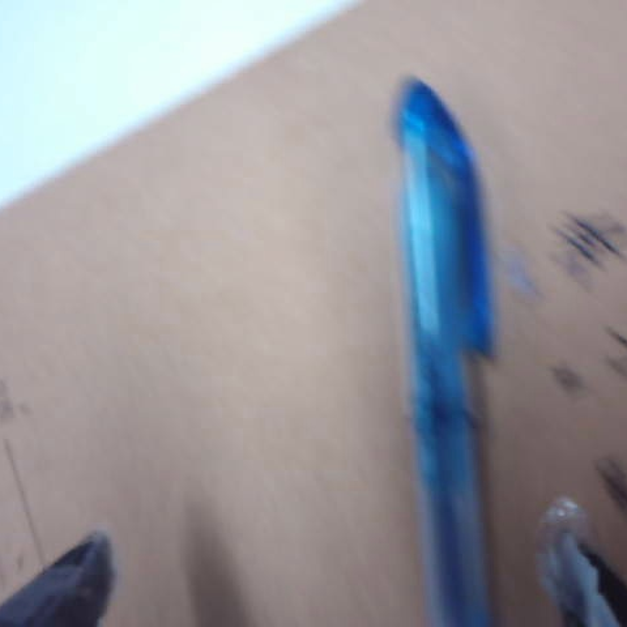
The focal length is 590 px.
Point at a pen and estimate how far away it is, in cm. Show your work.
Pixel: (451, 323)
Edges: (412, 355), (490, 350)
Size in the image = sqrt((490 - 412)**2 + (355 - 350)**2) = 78 px
Actual size ~ 1.5 cm
Depth = focal length * actual size / size in the image = 590 * 1.5 / 78 = 11.3 cm
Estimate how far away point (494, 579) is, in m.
0.112
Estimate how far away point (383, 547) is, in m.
0.119
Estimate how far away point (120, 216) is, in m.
0.143
